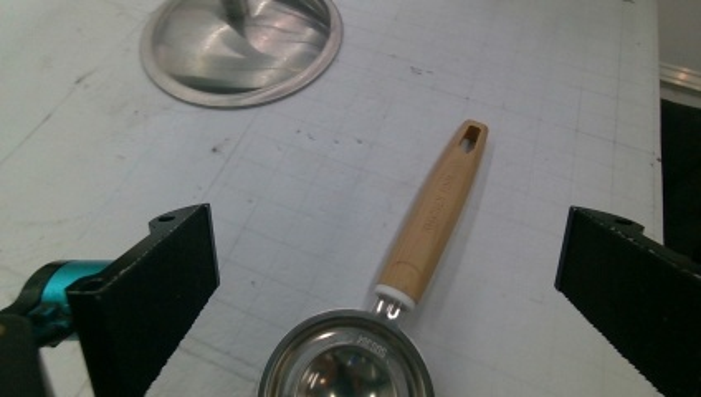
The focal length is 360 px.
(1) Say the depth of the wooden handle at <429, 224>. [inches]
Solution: Close to 7.0 inches.
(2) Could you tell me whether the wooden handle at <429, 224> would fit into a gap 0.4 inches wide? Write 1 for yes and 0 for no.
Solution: 0
